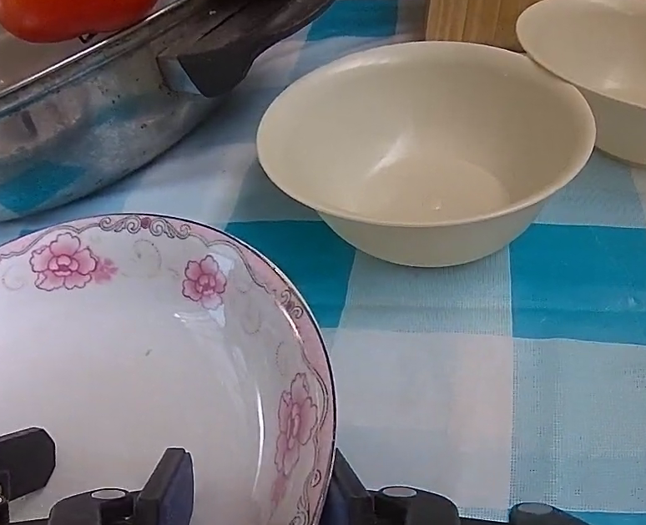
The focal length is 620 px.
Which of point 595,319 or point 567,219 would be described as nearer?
point 595,319

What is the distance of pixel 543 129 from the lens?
21.1cm

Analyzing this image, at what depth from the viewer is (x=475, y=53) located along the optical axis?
237mm

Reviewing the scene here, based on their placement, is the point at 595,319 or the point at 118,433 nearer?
the point at 118,433

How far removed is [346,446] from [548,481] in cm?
5.8

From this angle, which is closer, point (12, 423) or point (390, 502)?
point (390, 502)

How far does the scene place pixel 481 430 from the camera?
16.9 cm

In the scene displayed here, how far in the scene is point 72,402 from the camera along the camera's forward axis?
17.2 centimetres

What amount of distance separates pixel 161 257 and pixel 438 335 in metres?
0.090

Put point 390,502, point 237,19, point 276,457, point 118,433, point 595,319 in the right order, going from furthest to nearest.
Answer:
point 237,19
point 595,319
point 118,433
point 276,457
point 390,502

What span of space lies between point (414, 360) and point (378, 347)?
0.49 inches

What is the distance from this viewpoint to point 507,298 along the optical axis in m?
0.201

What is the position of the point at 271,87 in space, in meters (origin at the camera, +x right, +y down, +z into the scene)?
(-0.026, -0.095, 0.328)

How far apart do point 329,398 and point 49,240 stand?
118 millimetres

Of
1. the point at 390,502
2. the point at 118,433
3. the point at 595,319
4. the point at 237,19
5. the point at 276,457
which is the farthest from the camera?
the point at 237,19

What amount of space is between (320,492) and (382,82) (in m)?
0.176

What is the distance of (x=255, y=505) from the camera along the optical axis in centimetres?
13.8

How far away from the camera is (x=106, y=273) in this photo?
191mm

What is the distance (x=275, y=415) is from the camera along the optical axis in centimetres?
14.9

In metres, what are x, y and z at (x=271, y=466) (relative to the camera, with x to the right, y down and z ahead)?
(-0.012, 0.048, 0.142)

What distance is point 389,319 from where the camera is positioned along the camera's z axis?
0.203 metres

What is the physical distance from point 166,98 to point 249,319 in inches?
5.10

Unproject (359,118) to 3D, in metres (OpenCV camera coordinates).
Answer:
(0.015, -0.057, 0.241)
